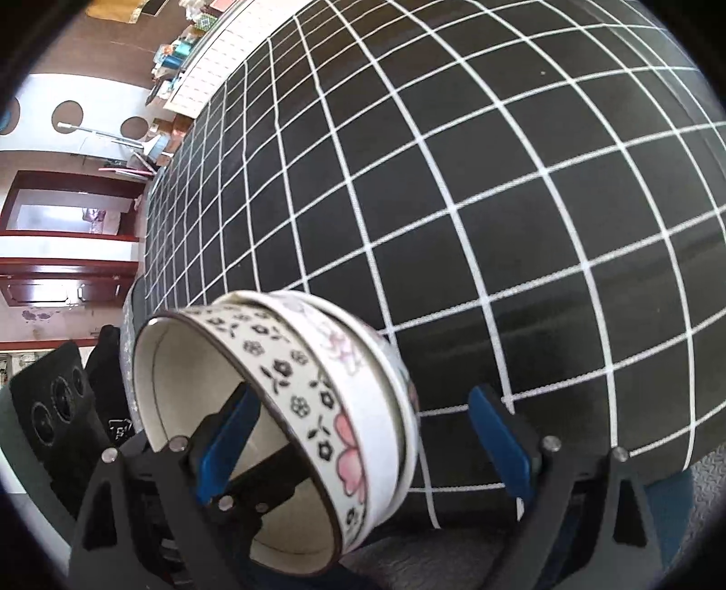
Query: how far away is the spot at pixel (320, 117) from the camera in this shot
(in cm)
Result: Approximately 16.7 centimeters
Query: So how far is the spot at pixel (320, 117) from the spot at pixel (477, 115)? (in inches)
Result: Approximately 4.5 inches
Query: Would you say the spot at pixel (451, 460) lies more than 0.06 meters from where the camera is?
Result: Yep
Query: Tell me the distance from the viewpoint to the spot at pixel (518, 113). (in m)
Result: Approximately 0.096 meters
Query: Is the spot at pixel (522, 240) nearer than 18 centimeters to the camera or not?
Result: Yep
